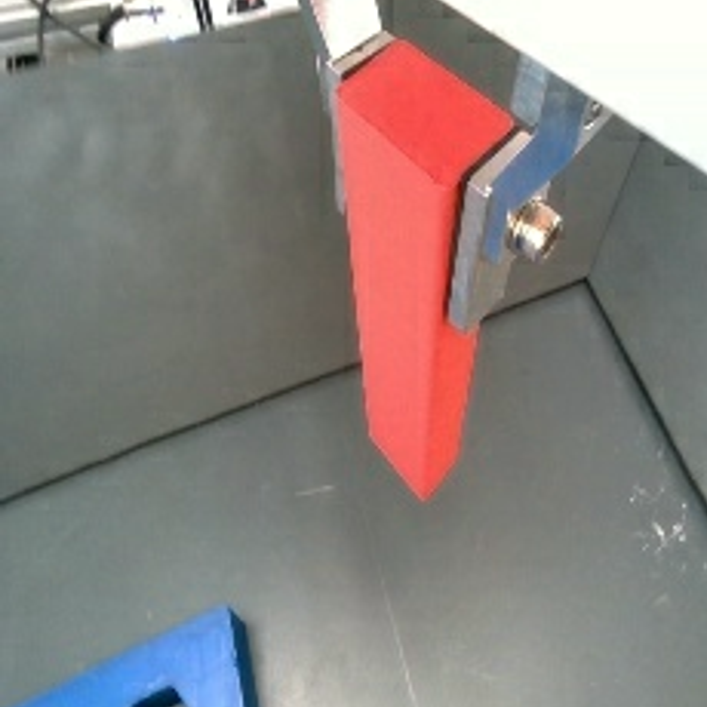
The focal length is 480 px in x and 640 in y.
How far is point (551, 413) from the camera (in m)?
0.401
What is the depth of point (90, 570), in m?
0.335
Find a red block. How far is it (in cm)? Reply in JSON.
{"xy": [410, 130], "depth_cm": 12.3}
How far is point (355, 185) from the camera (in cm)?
14.4
